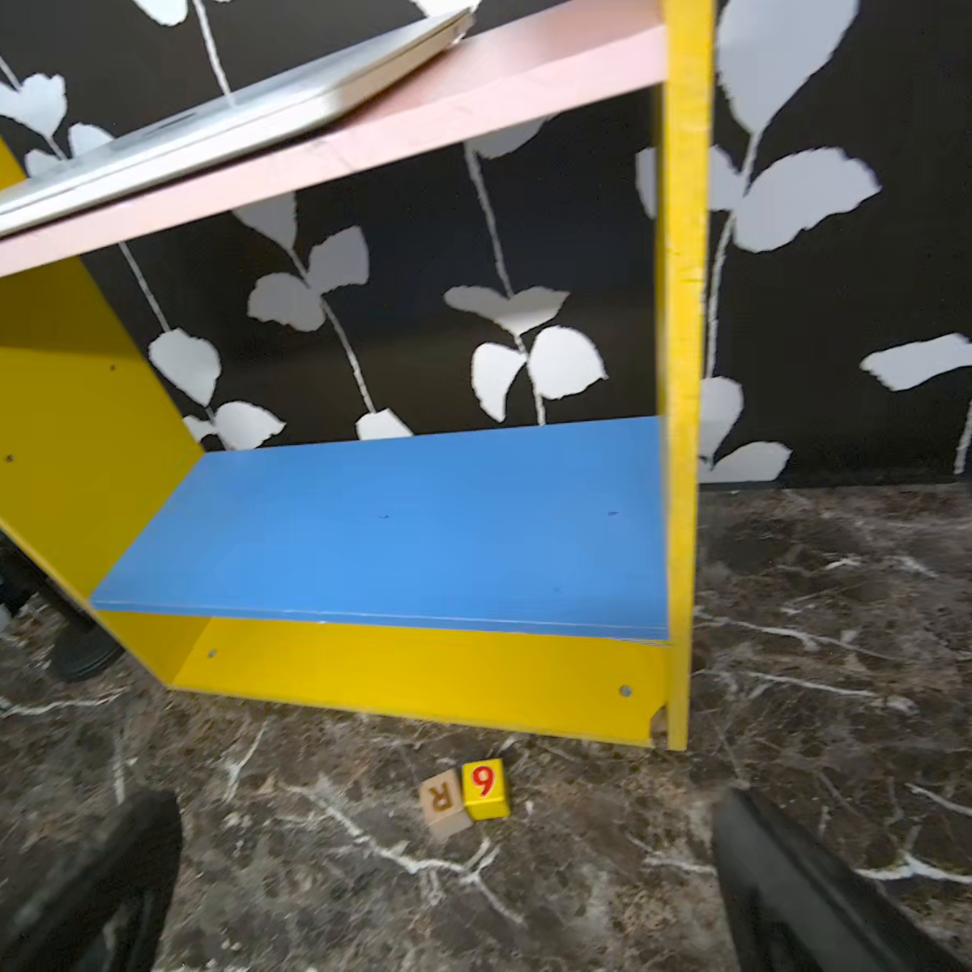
1. how far ahead of the gripper tips is the yellow-faced wooden block at x=486, y=804 along its axis
(Unit: cm) Just the number.
19.9
2. quick check: the yellow-faced wooden block at x=486, y=804 left or right of the tool tip
right
